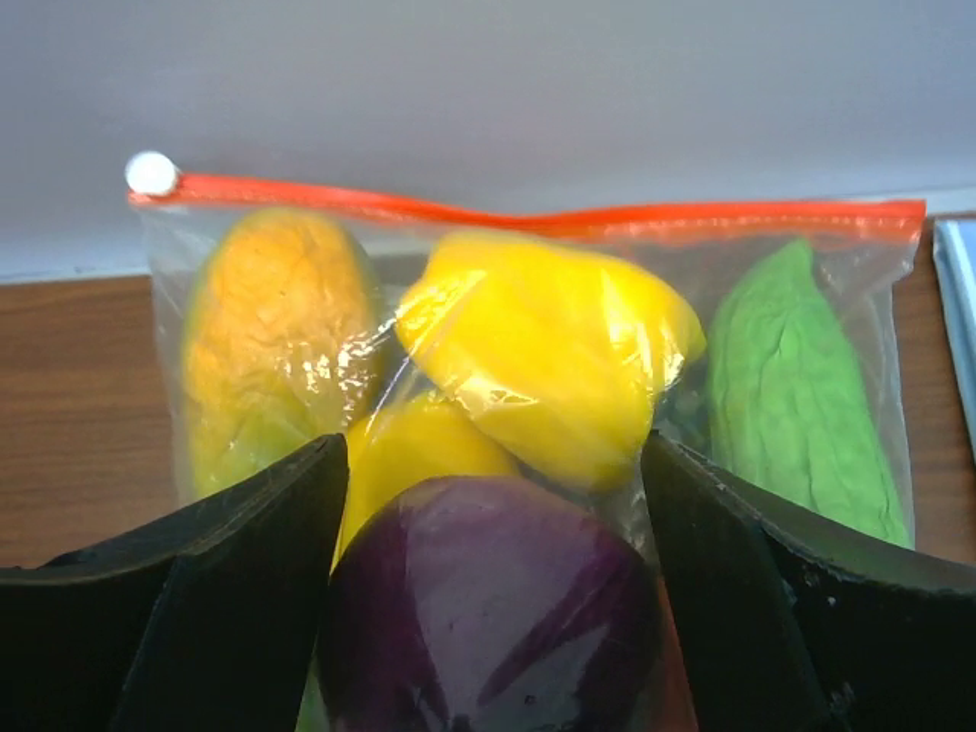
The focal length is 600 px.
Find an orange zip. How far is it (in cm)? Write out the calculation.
Pixel: (892, 221)
Opposite edges: (128, 194), (921, 228)
Span in pixels = √((921 − 128)² + (228 − 194)²) = 794 px
True span ≈ 30.0 cm
Distance from the camera = focal length × true span ÷ span in pixels = 600 × 30.0 ÷ 794 = 22.7 cm
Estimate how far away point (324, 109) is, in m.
0.188
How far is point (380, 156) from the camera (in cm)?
21.3
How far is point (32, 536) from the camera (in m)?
0.241
